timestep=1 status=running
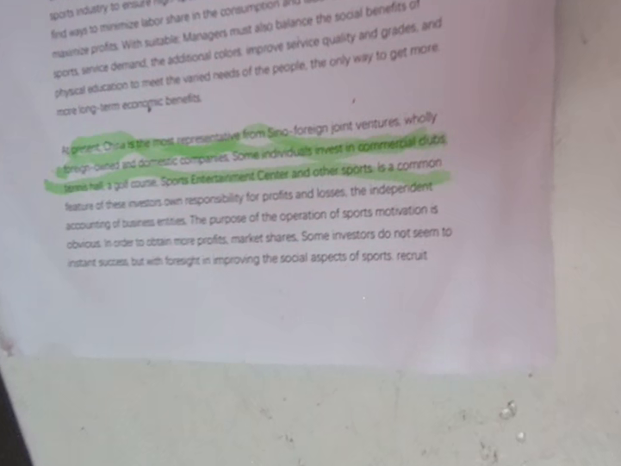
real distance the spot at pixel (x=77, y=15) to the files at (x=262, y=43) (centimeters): 7.3
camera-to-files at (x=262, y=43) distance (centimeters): 19.7
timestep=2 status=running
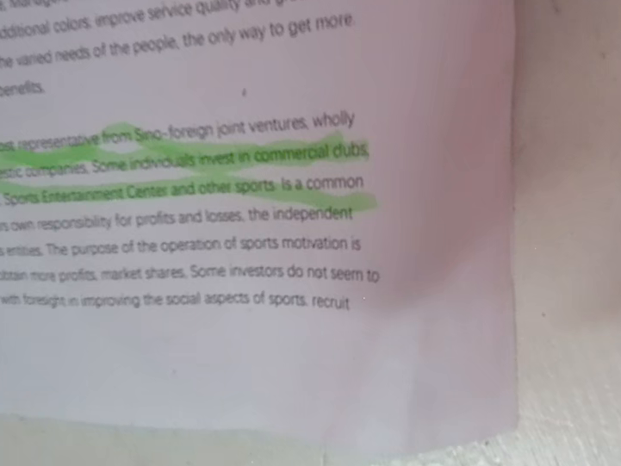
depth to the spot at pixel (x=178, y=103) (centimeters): 14.8
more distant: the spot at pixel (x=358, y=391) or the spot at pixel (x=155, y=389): spot at pixel (x=155, y=389)
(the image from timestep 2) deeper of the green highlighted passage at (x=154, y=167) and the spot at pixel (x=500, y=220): green highlighted passage at (x=154, y=167)
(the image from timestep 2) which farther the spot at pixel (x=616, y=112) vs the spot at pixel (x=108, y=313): spot at pixel (x=108, y=313)
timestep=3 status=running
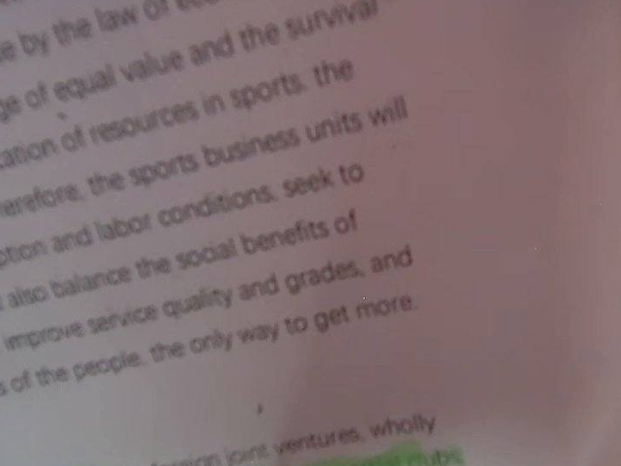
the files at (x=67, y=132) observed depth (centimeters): 8.8
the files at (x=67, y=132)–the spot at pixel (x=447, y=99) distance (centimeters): 5.3
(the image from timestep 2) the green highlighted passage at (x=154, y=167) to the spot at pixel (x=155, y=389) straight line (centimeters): 5.6
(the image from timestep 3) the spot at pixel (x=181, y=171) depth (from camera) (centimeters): 8.7
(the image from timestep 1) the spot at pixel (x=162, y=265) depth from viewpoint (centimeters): 21.7
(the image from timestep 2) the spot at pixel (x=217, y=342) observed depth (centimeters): 15.6
